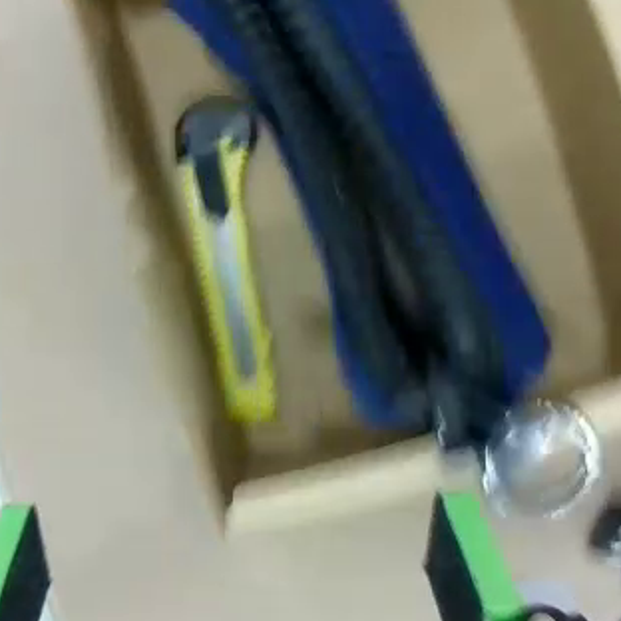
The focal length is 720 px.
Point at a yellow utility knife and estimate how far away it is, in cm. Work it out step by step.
Pixel: (231, 285)
Endpoints: (212, 97), (237, 420)
Size in pixels = sqrt((237 - 212)^2 + (420 - 97)^2) = 324 px
Real size ≈ 14.7 cm
Distance = focal length * real size / size in pixels = 720 * 14.7 / 324 = 32.7 cm
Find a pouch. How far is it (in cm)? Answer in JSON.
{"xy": [375, 178], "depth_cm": 21.8}
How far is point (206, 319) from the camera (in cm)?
32.8
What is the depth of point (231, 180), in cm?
31.8
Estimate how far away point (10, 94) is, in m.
0.336
